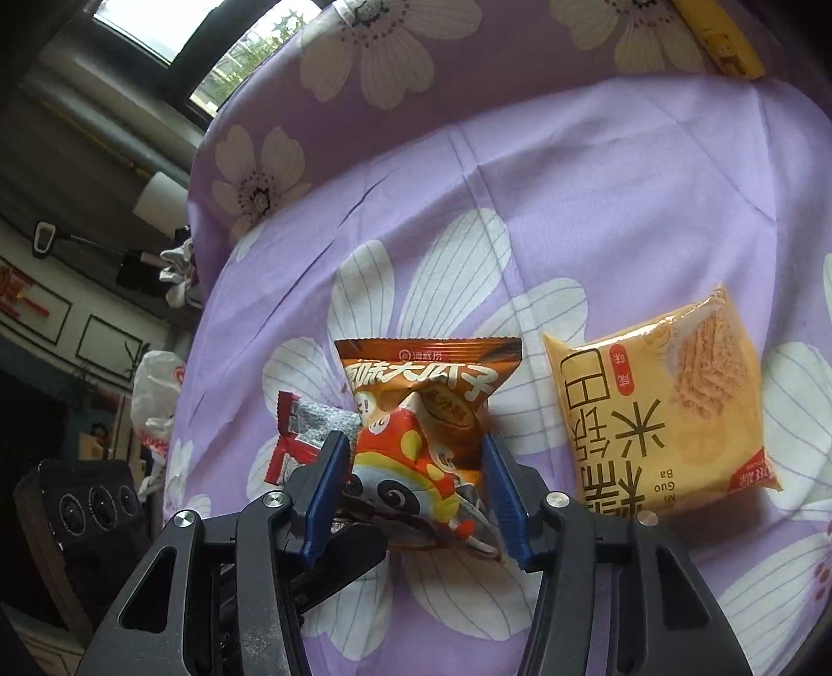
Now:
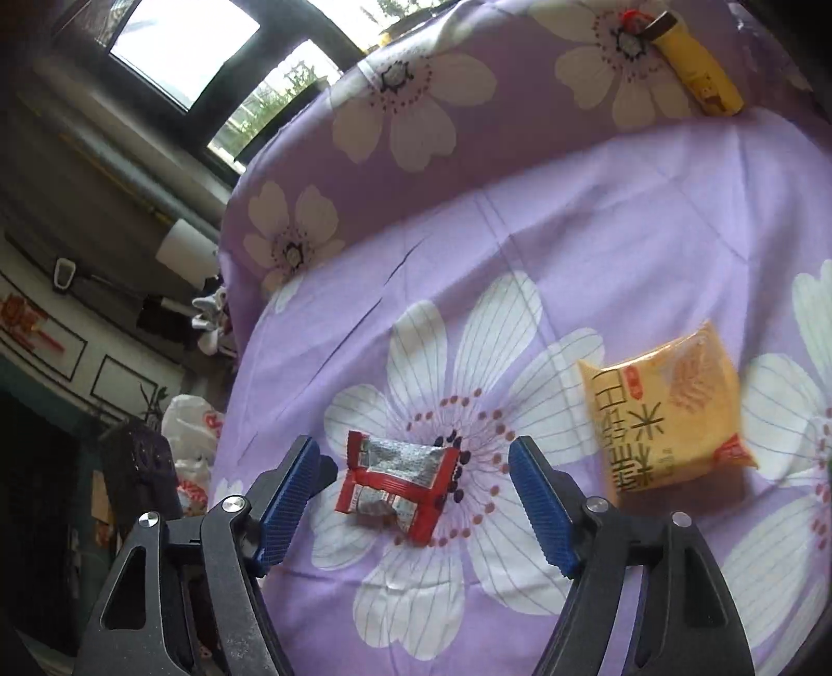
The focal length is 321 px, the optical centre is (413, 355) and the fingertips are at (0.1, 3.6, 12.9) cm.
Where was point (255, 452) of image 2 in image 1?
[204, 410]
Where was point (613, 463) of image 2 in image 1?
[588, 488]
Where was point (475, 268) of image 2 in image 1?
[434, 203]
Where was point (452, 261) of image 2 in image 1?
[411, 198]
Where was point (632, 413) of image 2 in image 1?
[618, 415]
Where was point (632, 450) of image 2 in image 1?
[615, 470]
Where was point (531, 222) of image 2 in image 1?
[505, 152]
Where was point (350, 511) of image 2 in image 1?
[278, 483]
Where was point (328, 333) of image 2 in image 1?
[279, 281]
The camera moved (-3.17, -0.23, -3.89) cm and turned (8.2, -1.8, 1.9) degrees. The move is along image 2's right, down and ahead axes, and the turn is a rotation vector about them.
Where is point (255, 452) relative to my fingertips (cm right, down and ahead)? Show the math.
Match in image 1: (204, 410)
Lens distortion: too large to triangulate
Estimated depth ≈ 31.3 cm
Right of the camera ≈ -17.5 cm
Down from the camera ≈ 10.6 cm
From the fingertips = (right, down, depth) - fingertips = (-17.5, 10.6, 31.3) - (0.1, 3.6, 12.9) = (-17.6, 7.0, 18.4) cm
If I closed now, would that point be between the fingertips? no
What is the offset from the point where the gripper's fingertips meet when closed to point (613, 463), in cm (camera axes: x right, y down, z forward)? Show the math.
Match in image 1: (588, 488)
Lens distortion: too large to triangulate
Estimated depth ≈ 11.4 cm
Right of the camera ≈ 8.7 cm
Down from the camera ≈ 4.7 cm
From the fingertips = (right, down, depth) - fingertips = (8.7, 4.7, 11.4) - (0.1, 3.6, 12.9) = (8.6, 1.1, -1.5) cm
If I closed now, would that point be between the fingertips? no
